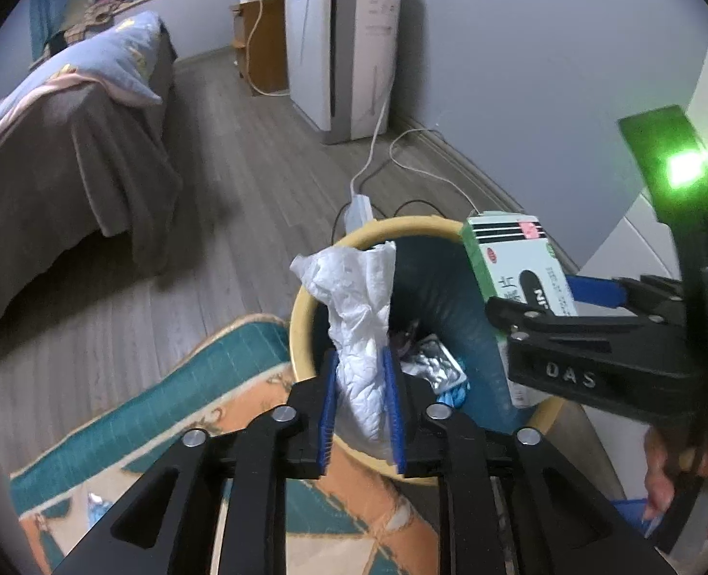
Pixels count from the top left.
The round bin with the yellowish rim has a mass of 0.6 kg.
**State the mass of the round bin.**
0.6 kg

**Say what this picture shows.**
A gripper holds a crumpled white tissue over a round trash bin, while a second gripper on the right holds a small green and white box.

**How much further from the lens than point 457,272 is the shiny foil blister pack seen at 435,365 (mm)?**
Along the depth axis, the shiny foil blister pack seen at 435,365 lies beyond point 457,272 by 64 millimeters.

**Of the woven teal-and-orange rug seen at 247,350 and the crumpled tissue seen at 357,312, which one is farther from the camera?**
In terms of distance to the camera, between the crumpled tissue seen at 357,312 and the woven teal-and-orange rug seen at 247,350 the larger belongs to the woven teal-and-orange rug.

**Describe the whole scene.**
Two black grippers with blue pads are held over a bin with a yellowish rim, one holding a crumpled white tissue and the other a green and white box. The bin stands on a grey wood-look floor beside a teal, orange and cream patterned rug. Behind it are a bed with grey covers, white cables and a tall white object near the wall.

